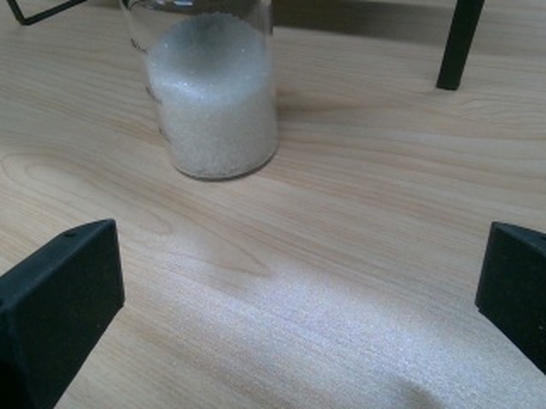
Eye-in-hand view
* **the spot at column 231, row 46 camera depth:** 18cm
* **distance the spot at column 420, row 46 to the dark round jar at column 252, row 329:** no dark round jar in view
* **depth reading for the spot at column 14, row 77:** 35cm
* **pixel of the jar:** column 212, row 94
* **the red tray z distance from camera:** not visible
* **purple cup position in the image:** not in view
